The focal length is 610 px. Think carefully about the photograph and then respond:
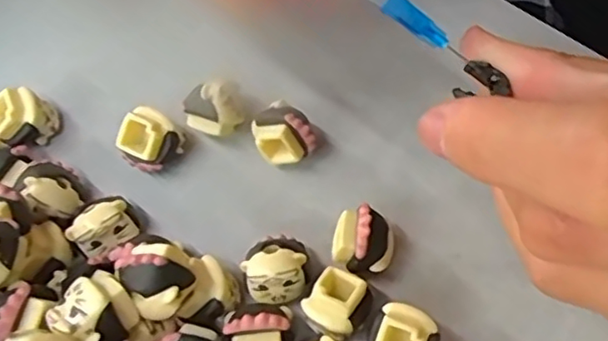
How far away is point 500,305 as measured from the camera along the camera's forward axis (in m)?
0.148

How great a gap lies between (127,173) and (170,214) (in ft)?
0.065

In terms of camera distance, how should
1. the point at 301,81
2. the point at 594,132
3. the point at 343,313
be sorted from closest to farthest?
1. the point at 594,132
2. the point at 343,313
3. the point at 301,81

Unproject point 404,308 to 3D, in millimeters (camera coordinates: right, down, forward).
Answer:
(23, 32, 140)

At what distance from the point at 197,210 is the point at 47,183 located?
0.126 ft

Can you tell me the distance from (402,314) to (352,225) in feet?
0.081

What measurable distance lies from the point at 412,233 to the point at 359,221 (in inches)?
0.79

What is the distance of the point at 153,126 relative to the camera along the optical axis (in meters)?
0.171

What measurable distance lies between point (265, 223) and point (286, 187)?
0.038 feet

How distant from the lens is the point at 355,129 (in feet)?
0.580

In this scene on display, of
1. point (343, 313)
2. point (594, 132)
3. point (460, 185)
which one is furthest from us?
point (460, 185)

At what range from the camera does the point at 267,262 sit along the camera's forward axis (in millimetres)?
150

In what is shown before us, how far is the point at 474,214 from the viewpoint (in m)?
0.160

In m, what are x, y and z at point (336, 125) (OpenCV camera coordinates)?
(0.010, -0.013, 0.178)

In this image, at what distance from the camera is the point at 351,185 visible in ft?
0.559

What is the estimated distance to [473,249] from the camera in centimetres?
15.6

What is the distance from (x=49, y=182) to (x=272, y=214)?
2.28 inches

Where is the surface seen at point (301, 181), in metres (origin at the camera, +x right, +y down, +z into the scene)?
(-0.001, 0.003, 0.173)

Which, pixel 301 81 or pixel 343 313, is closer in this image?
pixel 343 313

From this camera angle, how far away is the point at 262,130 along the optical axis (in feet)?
0.546

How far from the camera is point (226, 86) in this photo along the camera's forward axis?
17.1cm

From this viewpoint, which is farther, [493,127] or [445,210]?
[445,210]
